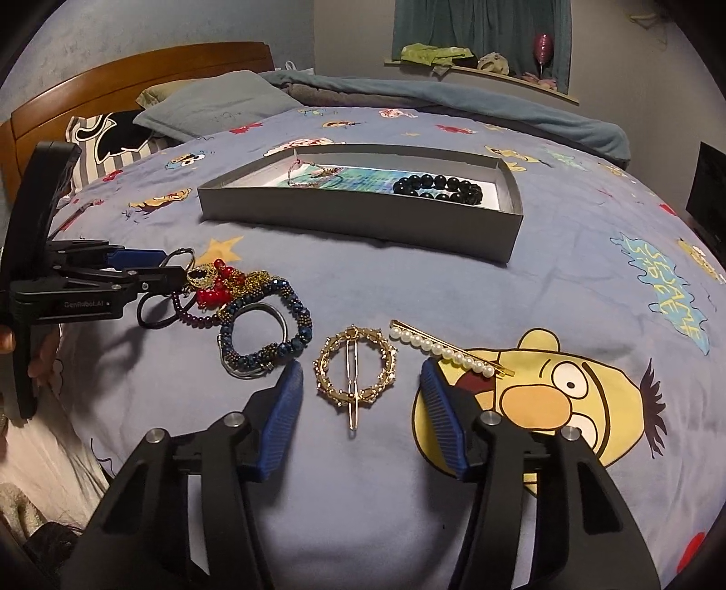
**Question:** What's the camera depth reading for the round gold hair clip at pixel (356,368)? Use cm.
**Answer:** 12.7

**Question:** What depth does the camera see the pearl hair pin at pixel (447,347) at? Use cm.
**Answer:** 13.0

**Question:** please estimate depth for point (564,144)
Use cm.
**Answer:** 78.2

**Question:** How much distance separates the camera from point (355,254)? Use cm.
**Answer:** 18.5

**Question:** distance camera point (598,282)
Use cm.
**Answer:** 15.4

